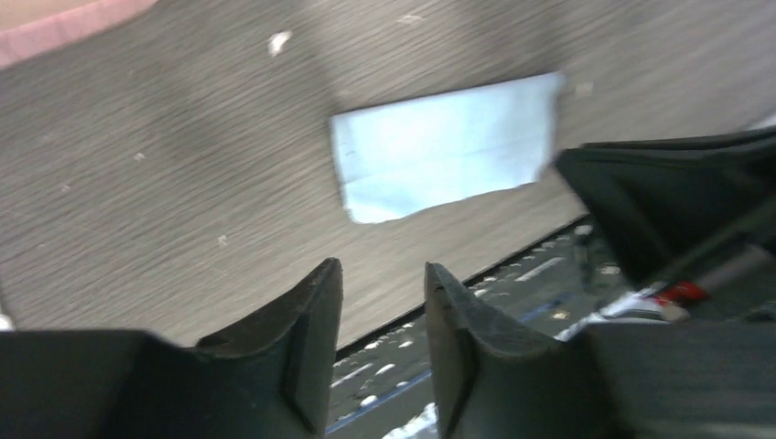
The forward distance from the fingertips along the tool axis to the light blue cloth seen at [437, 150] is 99 mm.
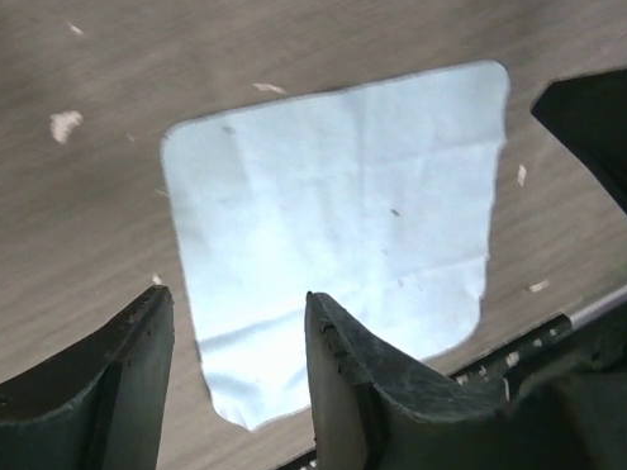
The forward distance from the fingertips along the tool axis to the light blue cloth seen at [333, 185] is 61 mm.
